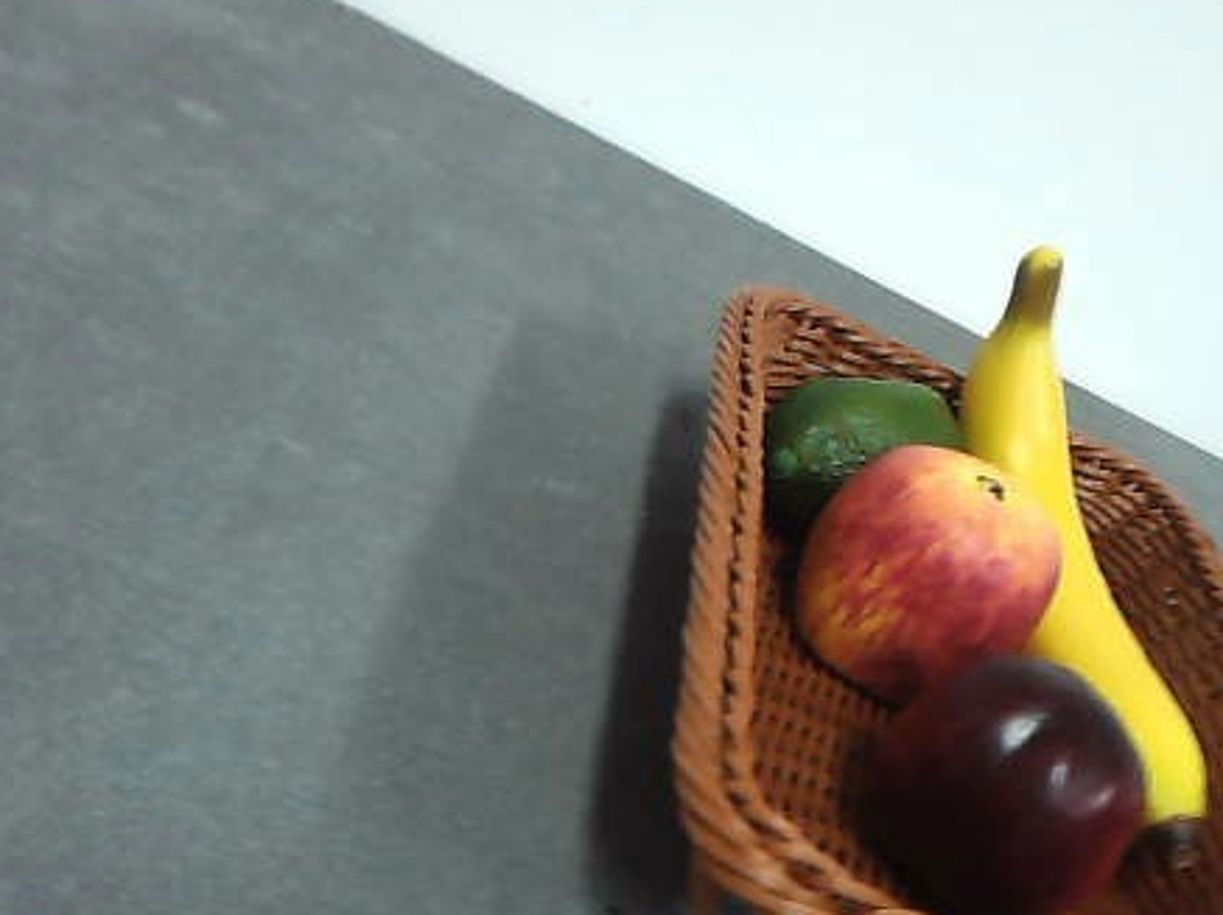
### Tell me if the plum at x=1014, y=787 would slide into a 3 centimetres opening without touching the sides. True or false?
False.

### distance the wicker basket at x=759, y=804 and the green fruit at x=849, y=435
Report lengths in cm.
19.0 centimetres.

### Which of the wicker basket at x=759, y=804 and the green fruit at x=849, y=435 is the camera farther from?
The green fruit.

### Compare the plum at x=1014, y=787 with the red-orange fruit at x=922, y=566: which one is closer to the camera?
The plum.

